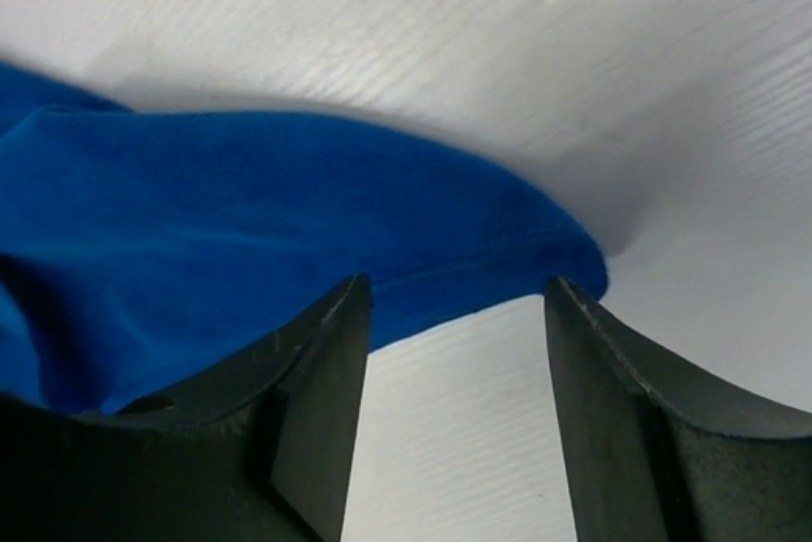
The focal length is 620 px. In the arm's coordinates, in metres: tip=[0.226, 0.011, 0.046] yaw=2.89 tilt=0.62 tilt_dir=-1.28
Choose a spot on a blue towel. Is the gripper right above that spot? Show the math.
Blue towel: at (128, 246)
Spot straight below the gripper: (498, 240)
Error right in the picture ≈ -0.132 m
Error up in the picture ≈ -0.016 m
Picture right, in the arm's axes = (cos(yaw), sin(yaw)) = (cos(2.89), sin(2.89)) = (-0.969, 0.249)
Picture up, in the arm's axes = (-sin(yaw), cos(yaw)) = (-0.249, -0.969)
Move = error right * picture right + error up * picture up = -0.132 * (-0.969, 0.249) + (-0.016) * (-0.249, -0.969) = (0.132, -0.017) m
New position = tip + move = (0.226, 0.011) + (0.132, -0.017) = (0.358, -0.006) m
Length of the move = sqrt(0.132^2 + (-0.017)^2) = 0.133 m
Lined up (within 0.02 m)? 0.133 >= 0.02, so no
